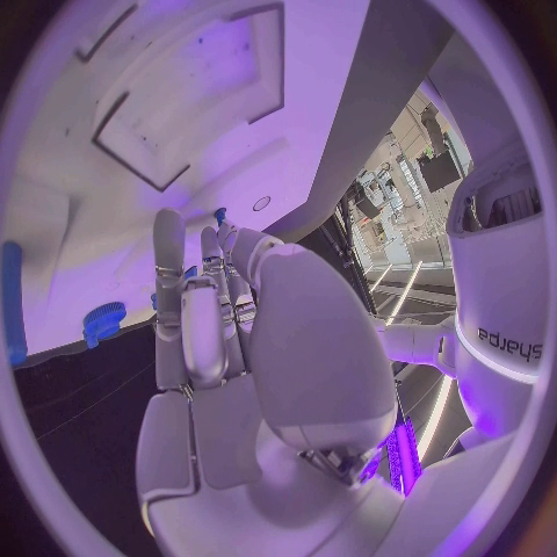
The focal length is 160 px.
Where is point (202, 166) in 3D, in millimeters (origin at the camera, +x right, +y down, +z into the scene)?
(-44, -55, 81)

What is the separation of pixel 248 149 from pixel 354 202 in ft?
9.238

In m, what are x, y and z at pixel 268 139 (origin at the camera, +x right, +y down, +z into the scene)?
(-0.003, -0.079, 0.094)

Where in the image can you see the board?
(174, 106)

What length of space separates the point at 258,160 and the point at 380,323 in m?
0.499

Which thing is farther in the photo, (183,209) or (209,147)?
(183,209)

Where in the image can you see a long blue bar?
(12, 302)

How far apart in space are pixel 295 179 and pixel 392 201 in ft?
11.994

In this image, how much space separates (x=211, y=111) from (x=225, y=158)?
0.142 ft

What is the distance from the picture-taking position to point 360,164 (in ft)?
0.818

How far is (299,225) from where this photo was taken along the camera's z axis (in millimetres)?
435

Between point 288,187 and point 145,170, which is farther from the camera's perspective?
point 288,187

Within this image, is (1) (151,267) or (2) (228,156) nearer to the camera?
(2) (228,156)

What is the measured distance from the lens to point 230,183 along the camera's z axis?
11.3 cm

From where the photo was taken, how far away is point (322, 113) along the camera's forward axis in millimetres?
95

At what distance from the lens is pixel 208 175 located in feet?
0.298

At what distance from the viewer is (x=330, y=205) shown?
437mm

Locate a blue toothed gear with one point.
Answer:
(103,323)

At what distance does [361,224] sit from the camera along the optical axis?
3.017 metres

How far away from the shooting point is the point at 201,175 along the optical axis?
8.7 cm
